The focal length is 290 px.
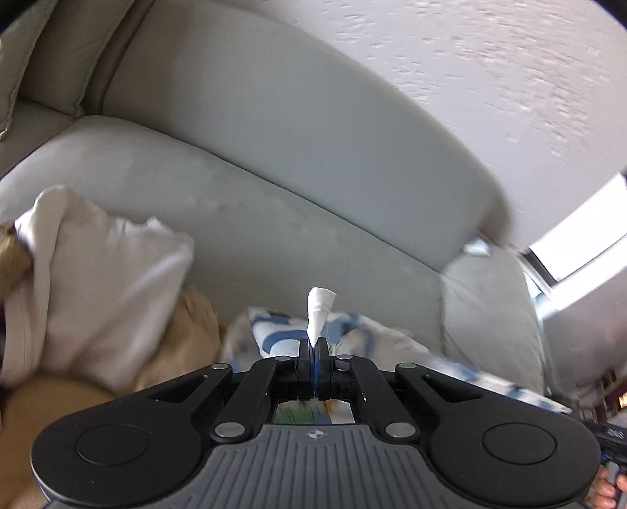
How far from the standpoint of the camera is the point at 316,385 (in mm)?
95

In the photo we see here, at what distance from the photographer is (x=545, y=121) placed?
0.461 meters

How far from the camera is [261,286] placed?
1.141 feet

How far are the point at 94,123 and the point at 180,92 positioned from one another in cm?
16.5

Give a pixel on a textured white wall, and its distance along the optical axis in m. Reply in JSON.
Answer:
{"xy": [470, 58], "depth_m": 0.414}

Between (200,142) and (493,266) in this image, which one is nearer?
(200,142)

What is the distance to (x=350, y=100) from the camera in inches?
17.64

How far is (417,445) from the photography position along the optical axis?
51 mm

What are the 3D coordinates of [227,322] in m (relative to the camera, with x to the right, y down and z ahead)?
(-0.095, 0.049, 0.296)

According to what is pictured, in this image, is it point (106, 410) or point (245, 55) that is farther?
point (245, 55)

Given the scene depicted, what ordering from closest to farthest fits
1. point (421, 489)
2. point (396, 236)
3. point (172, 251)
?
point (421, 489) < point (172, 251) < point (396, 236)

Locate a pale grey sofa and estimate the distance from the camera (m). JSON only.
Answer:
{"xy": [250, 219], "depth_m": 0.396}

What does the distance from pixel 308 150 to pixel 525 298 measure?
1.941 ft

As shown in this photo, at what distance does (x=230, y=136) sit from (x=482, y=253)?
0.594 metres

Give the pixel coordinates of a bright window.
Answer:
(588,258)

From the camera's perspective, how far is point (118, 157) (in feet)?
1.062

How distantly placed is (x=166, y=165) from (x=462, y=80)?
590 mm

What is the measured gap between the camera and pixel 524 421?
5.1 centimetres

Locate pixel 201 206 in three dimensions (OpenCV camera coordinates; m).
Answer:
(-0.157, -0.093, 0.362)

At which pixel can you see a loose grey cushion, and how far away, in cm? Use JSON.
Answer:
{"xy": [493, 309], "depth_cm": 52.6}

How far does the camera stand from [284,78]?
0.419 metres
